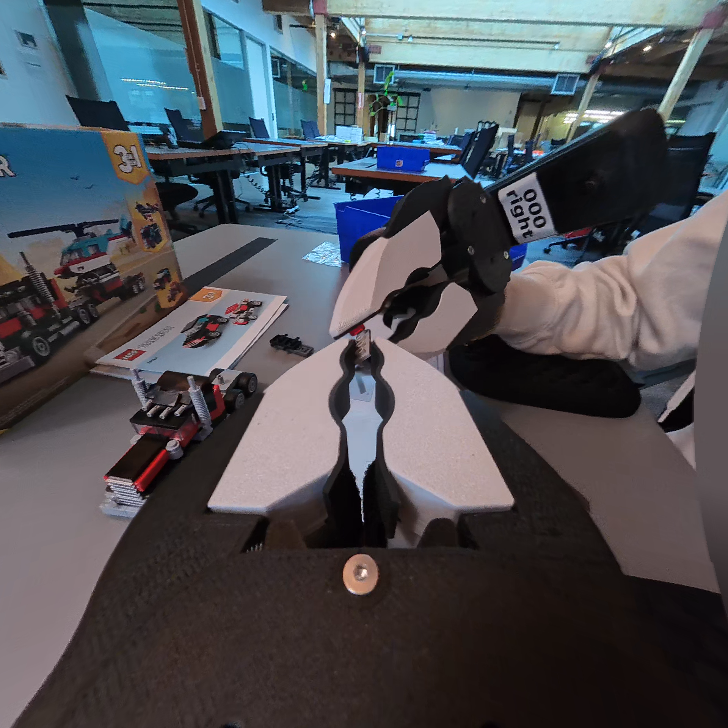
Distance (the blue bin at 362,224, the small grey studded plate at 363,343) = 45 cm
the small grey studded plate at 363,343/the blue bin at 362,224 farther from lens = the blue bin
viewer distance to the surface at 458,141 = 442 cm
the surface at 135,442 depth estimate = 20 cm
